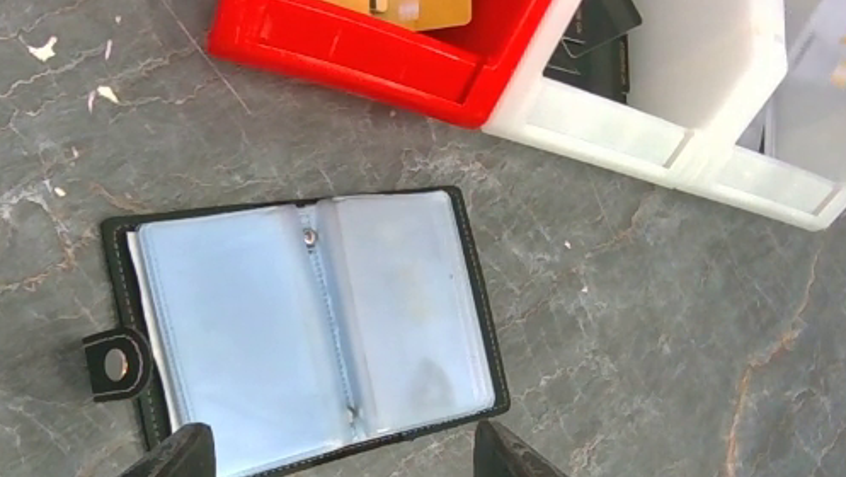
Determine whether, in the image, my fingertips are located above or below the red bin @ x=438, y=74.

below

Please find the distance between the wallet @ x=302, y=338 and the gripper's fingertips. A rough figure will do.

about 132 mm

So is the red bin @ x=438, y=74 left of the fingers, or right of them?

right

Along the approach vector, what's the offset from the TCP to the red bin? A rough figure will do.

about 186 mm

